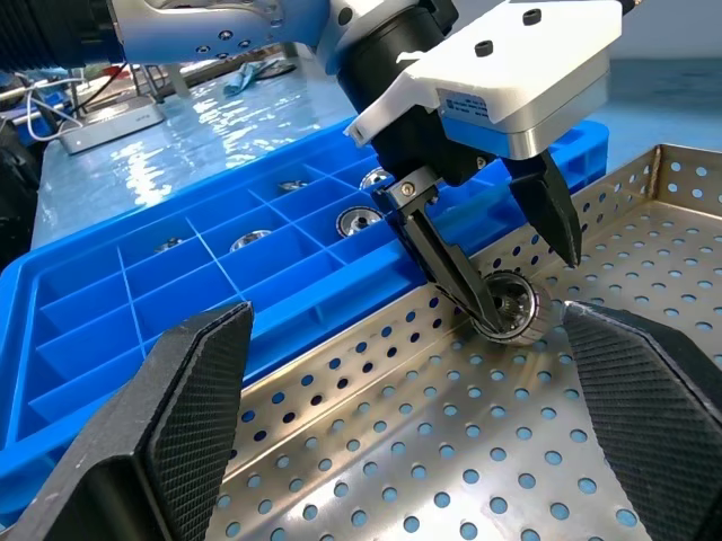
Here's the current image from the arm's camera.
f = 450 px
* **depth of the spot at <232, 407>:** 3.5 inches.
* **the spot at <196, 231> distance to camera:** 13.6 inches.
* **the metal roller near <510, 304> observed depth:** 8.8 inches.
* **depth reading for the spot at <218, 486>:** 3.1 inches.
